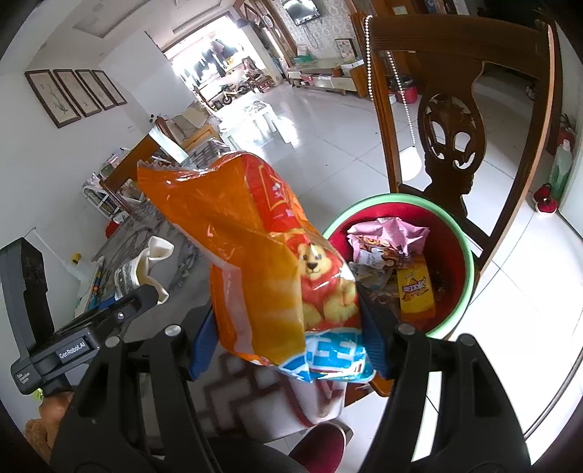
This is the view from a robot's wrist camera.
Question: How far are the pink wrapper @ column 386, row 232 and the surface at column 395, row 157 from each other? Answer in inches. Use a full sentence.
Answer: A string stretched from the pink wrapper @ column 386, row 232 to the surface at column 395, row 157 would measure 11.9 in.

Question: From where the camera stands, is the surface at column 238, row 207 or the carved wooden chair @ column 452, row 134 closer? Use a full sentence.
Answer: Looking at the surface at column 238, row 207 and the carved wooden chair @ column 452, row 134, the camera sits closer to the surface at column 238, row 207.

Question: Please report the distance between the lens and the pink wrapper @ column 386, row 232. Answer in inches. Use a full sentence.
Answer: Looking through the camera, the pink wrapper @ column 386, row 232 is about 12.6 in away.

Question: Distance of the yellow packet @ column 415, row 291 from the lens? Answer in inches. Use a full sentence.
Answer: The distance from the camera to the yellow packet @ column 415, row 291 is 11.6 in.

